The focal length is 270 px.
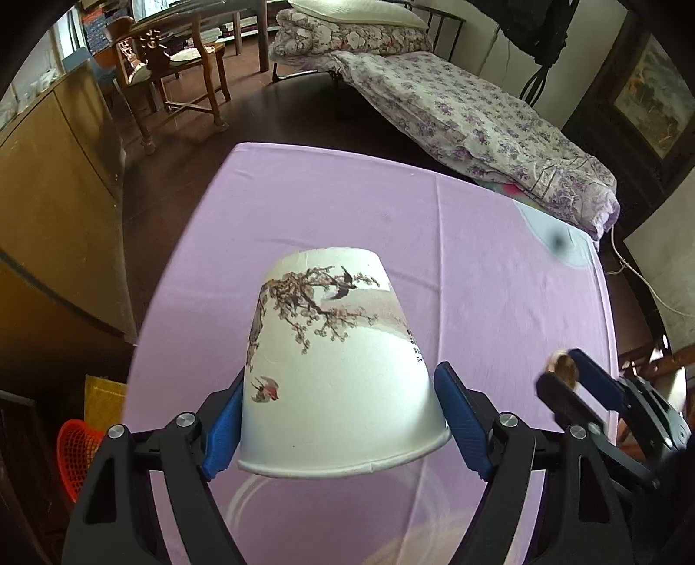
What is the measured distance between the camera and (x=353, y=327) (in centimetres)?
9.1

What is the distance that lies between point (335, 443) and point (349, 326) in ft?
0.128

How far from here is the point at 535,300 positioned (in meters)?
0.205

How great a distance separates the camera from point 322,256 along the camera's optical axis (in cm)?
10.7

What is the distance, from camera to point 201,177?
2.875 feet

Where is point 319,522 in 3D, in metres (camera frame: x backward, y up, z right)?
(-0.126, -0.147, -0.019)

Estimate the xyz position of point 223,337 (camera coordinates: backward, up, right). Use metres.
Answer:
(-0.170, -0.029, -0.087)

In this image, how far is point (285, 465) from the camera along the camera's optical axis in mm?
70

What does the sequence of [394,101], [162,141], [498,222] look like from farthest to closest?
[162,141]
[394,101]
[498,222]

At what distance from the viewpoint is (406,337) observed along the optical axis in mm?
100

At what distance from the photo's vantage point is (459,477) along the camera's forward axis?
143 mm

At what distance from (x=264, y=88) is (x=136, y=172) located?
35.47 inches

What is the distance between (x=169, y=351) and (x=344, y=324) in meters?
0.151

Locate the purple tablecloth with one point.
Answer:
[478, 260]

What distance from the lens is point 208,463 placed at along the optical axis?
0.059 meters

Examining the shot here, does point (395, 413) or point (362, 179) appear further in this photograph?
point (362, 179)

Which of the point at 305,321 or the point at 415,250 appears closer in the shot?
the point at 305,321
